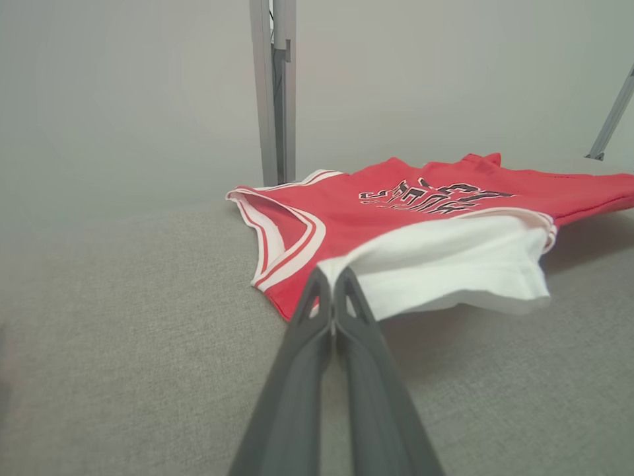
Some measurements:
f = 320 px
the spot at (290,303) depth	22 centimetres
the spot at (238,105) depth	58 centimetres
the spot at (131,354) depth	20 centimetres
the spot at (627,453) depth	15 centimetres
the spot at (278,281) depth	24 centimetres
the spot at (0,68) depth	45 centimetres
